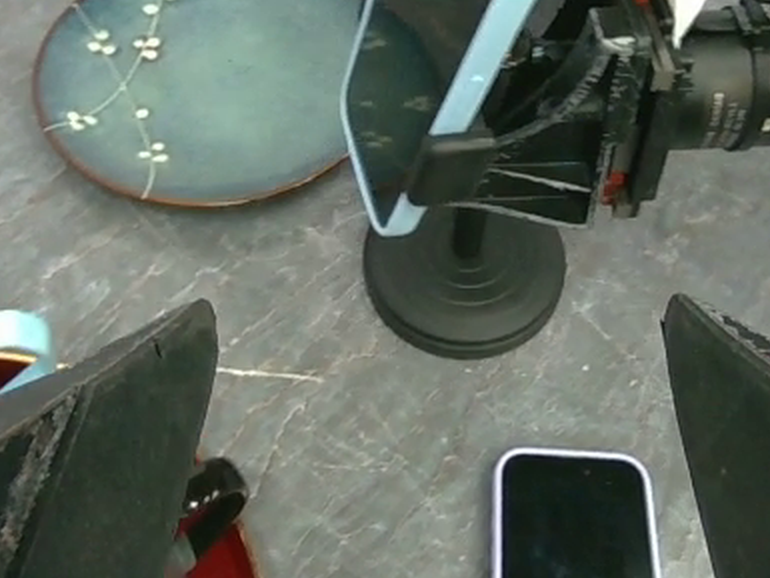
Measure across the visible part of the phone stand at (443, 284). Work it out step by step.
True size ≈ 10.7 cm
Endpoints: (365, 284), (563, 284)
Apparent size = 563 - 365 = 198 px
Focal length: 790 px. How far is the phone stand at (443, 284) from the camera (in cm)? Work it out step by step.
Depth = focal length × true size / apparent size = 790 × 10.7 / 198 = 42.7 cm
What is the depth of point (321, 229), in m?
0.448
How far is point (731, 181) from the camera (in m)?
0.498
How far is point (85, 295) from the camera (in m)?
0.410
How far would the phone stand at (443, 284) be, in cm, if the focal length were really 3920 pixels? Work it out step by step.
Depth = focal length × true size / apparent size = 3920 × 10.7 / 198 = 211.8 cm
